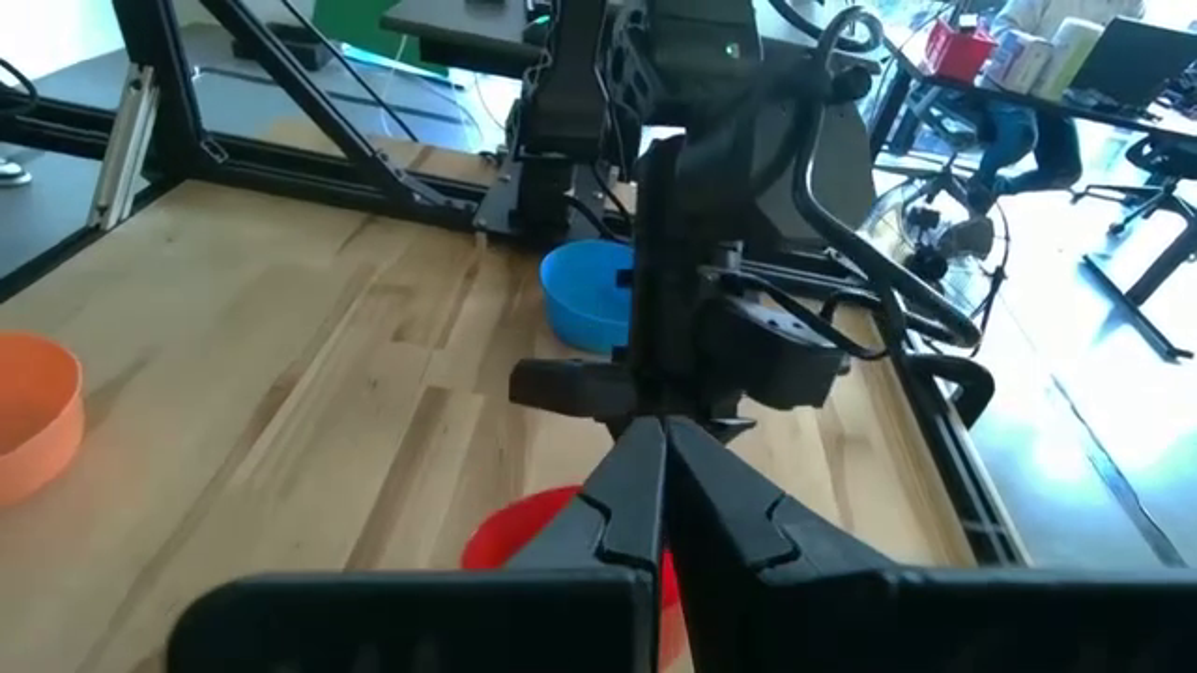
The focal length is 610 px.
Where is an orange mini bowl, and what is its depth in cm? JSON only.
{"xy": [40, 365], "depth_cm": 36.4}
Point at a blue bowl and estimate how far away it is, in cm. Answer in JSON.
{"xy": [575, 273], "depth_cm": 56.5}
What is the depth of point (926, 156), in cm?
337.4
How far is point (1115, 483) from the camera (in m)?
1.870
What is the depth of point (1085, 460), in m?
1.926
